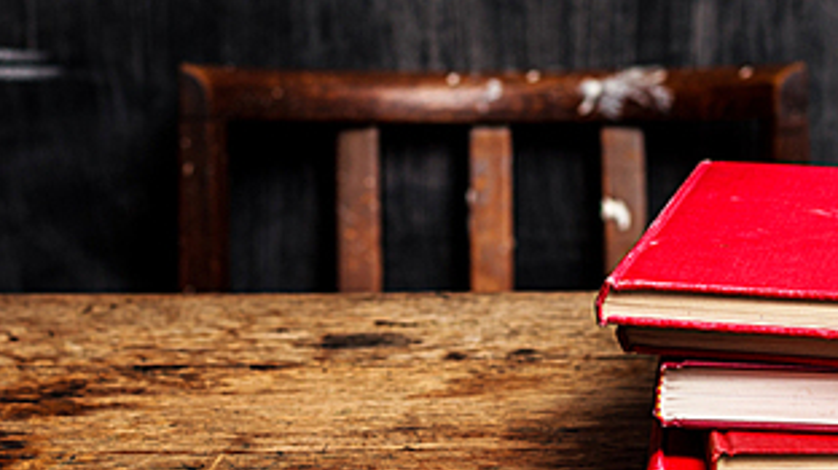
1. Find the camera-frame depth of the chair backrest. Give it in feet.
The chair backrest sits about 4.1 feet away.
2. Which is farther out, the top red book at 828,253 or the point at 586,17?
The point at 586,17 is the farther one.
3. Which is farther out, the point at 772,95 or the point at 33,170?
The point at 33,170 lies farther out.
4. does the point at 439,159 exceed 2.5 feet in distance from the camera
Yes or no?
yes
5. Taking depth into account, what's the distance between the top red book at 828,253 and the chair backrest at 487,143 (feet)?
Just about 1.6 feet.
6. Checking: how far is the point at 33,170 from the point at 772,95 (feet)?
~2.0 feet
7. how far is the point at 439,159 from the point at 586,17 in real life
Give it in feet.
Just about 0.6 feet.
